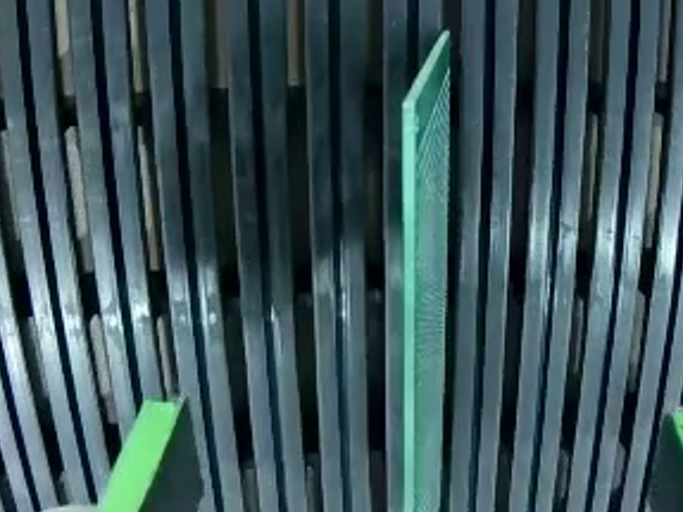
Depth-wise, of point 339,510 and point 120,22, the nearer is point 120,22.
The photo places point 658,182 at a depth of 0.185 meters.
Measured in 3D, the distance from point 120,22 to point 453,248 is 0.086 meters.
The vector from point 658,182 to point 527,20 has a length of 0.049 meters.
